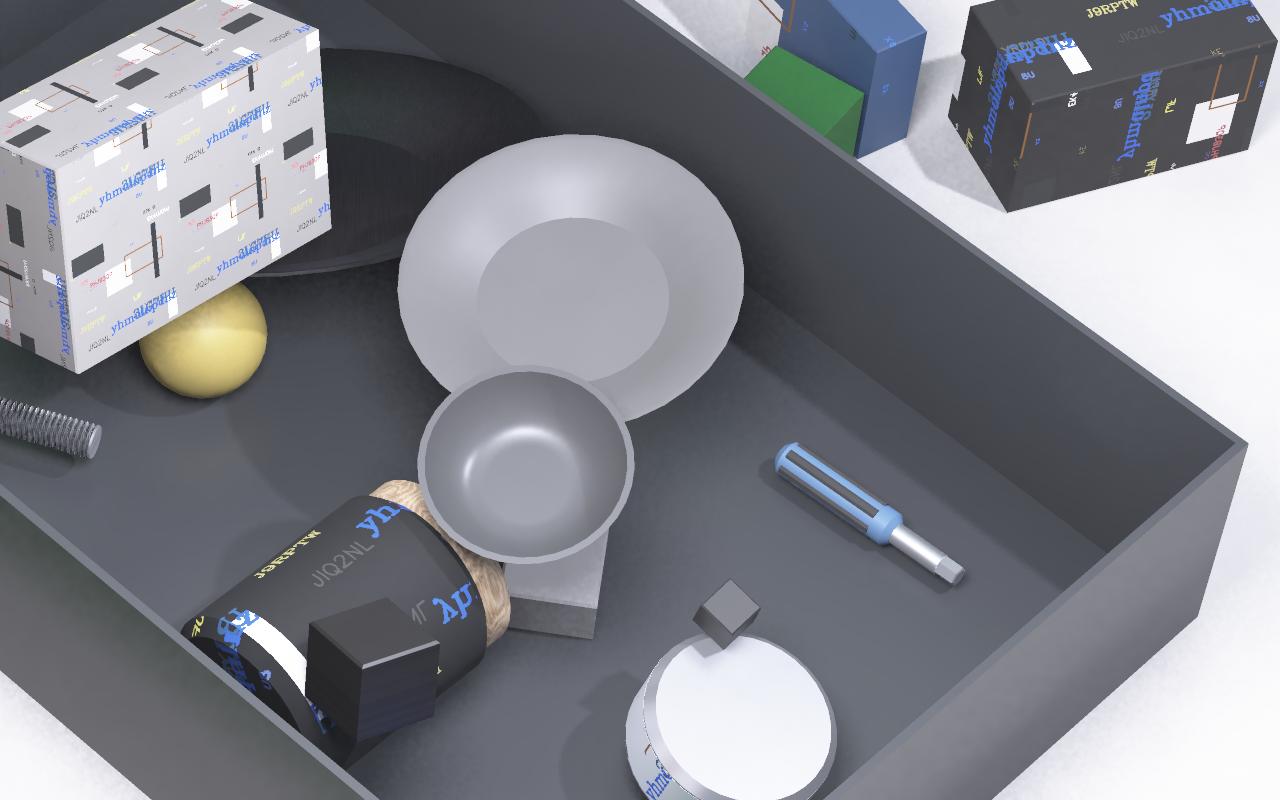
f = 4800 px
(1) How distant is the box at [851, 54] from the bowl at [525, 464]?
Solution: approximately 0.33 m
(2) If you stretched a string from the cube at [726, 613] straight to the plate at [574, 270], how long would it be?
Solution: approximately 0.18 m
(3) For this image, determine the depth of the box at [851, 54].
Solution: approximately 2.24 m
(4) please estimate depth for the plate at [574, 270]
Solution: approximately 2.08 m
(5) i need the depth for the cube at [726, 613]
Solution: approximately 2.00 m
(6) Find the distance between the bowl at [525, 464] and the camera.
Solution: approximately 2.01 m
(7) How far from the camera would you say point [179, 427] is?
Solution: approximately 2.13 m
